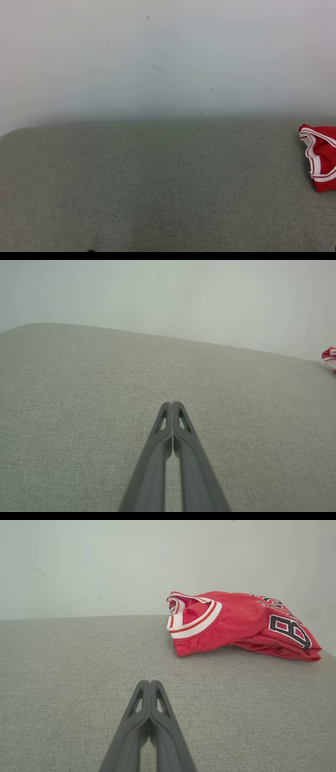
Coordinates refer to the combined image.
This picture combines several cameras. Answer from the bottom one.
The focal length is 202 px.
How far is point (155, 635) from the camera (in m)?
0.347
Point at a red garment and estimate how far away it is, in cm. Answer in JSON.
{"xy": [238, 622], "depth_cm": 27.1}
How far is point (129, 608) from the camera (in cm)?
63.3
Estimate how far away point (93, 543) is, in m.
0.532
